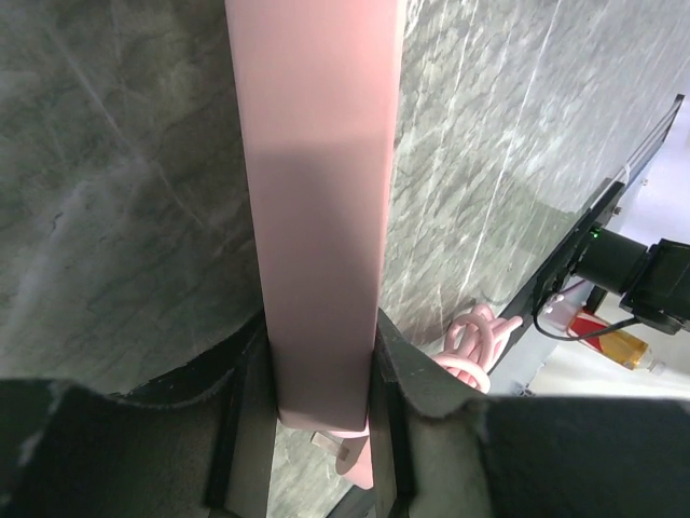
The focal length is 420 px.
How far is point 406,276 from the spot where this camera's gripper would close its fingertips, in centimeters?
8.0

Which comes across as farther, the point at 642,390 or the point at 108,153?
the point at 642,390

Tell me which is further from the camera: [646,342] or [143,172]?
[646,342]

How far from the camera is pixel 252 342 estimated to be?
0.103 m

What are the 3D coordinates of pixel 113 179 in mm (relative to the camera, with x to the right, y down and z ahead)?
(-50, -18, 91)

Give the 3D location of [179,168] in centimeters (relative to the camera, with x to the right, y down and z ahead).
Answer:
(-3.9, -2.2, 10.1)

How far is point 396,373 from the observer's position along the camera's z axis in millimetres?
86

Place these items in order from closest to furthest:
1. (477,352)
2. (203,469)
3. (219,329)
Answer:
(203,469) → (219,329) → (477,352)

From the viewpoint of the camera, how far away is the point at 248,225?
125 millimetres

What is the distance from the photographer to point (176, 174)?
0.330 ft

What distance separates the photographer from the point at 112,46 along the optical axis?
7.9cm

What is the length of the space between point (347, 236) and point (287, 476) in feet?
0.615

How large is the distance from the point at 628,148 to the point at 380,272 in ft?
1.698

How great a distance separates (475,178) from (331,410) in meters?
0.152

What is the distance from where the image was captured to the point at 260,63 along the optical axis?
0.245ft

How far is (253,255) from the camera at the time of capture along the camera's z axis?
0.132 metres

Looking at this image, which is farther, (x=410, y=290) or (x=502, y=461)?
(x=410, y=290)

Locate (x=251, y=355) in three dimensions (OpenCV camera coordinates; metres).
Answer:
(-0.021, 0.021, 0.095)

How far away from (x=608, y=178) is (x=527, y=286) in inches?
6.88

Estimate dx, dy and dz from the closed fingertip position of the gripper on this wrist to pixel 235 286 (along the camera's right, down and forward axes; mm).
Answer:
(-28, -10, -17)

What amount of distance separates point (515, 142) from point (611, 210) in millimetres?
386

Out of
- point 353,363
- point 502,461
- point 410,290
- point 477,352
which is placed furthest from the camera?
point 477,352

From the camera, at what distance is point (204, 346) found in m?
0.136

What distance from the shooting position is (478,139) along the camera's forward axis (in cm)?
20.4

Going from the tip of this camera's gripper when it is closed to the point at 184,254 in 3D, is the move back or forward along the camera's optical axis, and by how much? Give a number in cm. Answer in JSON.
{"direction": "back", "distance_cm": 3.6}

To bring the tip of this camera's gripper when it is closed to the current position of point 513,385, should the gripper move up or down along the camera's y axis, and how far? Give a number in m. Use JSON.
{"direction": "down", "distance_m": 0.198}

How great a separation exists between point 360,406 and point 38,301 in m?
0.084
